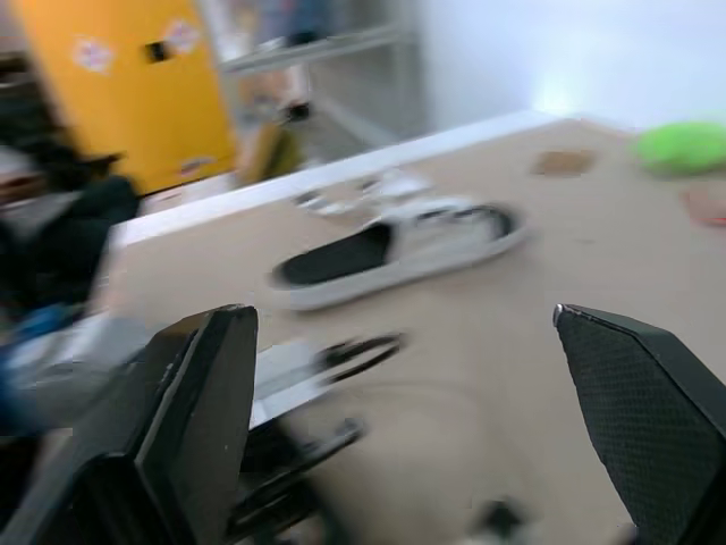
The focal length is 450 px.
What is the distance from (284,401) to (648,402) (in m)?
0.14

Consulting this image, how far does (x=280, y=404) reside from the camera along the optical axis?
185mm

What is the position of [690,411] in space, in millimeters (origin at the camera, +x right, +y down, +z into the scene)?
(46, 20, 62)

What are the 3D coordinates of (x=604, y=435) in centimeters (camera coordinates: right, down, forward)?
(4.6, 3.1, 8.4)

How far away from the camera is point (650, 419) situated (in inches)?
2.76

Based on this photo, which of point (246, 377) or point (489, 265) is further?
point (489, 265)

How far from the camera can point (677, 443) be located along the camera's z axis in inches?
2.53

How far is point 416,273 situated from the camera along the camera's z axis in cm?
41.8

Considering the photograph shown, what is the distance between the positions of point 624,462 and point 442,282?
0.34 m

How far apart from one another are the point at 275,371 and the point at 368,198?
1.368 feet

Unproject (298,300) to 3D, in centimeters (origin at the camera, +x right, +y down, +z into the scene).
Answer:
(-5.8, 2.4, 39.7)

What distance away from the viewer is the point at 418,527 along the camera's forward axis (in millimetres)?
230

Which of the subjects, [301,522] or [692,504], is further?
[301,522]

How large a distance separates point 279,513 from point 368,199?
1.371 ft

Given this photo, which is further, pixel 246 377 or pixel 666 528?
pixel 246 377

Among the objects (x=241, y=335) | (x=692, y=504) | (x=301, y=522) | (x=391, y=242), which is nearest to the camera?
(x=692, y=504)

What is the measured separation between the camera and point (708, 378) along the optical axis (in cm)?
6.6

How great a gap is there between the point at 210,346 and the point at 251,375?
23 mm

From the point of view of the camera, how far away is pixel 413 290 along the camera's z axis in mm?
413

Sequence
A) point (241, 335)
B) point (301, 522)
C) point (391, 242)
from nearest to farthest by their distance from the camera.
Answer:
point (241, 335) → point (301, 522) → point (391, 242)

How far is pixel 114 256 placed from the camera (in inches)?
23.89

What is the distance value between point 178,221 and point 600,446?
67.7 cm

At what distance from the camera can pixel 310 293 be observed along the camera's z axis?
395 mm
